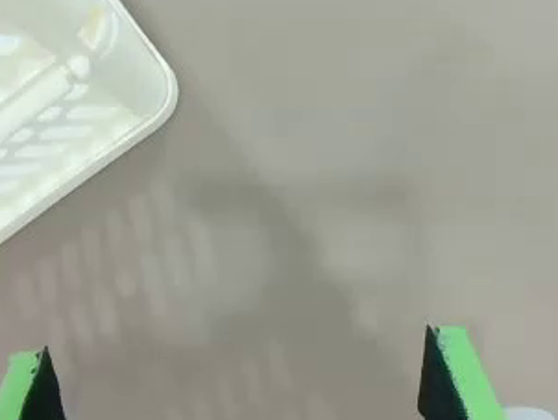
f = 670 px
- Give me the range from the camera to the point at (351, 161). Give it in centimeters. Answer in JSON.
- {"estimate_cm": 24.8}
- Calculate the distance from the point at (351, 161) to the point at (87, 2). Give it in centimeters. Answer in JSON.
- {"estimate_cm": 12.3}
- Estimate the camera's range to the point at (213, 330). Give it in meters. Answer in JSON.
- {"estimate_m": 0.247}
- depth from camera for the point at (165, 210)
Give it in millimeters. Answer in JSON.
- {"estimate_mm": 250}
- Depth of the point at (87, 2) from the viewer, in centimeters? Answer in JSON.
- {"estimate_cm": 15.6}
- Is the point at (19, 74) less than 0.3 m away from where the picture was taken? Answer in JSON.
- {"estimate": true}
